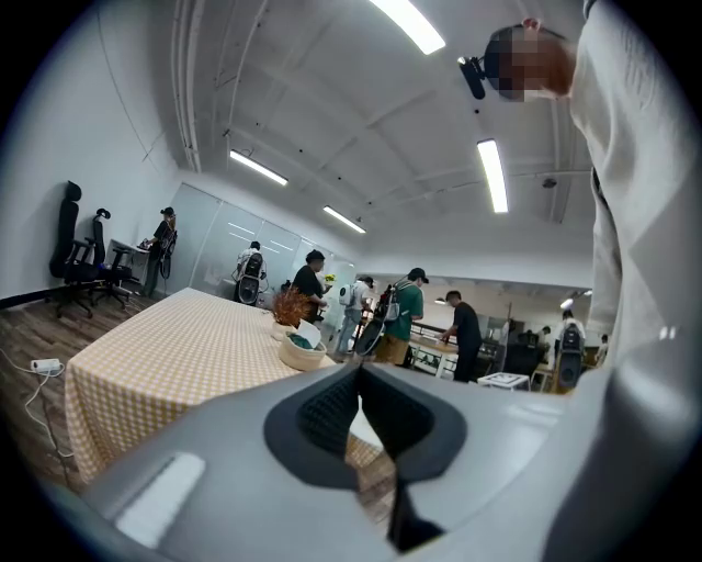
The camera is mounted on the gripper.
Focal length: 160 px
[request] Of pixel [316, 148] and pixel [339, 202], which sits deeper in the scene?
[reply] pixel [339, 202]
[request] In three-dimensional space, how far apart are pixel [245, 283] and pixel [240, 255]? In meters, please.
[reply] 0.54
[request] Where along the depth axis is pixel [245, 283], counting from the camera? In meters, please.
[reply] 2.33
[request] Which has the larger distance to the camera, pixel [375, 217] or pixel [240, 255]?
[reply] pixel [375, 217]
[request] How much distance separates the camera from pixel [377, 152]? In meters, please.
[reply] 2.60
